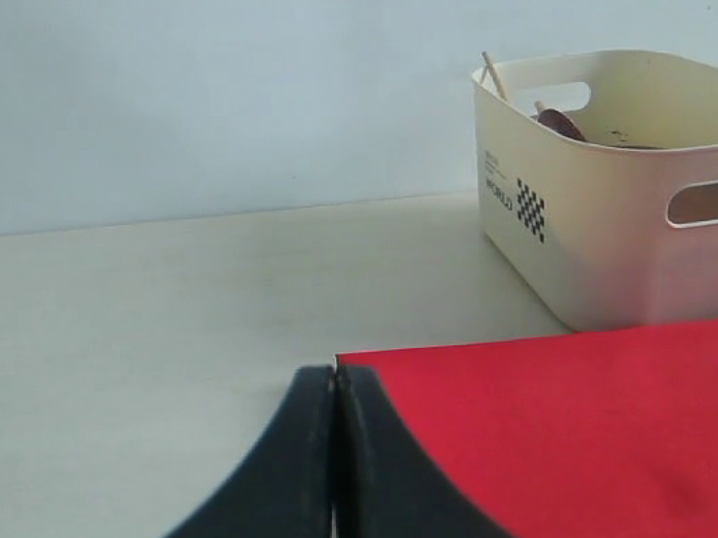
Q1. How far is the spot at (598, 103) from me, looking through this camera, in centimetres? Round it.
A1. ~61 cm.

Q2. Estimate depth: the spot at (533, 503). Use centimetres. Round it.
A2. ~32 cm.

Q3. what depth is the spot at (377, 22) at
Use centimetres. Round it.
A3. ~59 cm.

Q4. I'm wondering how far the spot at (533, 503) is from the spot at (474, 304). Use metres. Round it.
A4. ~0.20 m.

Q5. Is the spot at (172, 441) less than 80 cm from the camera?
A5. Yes.

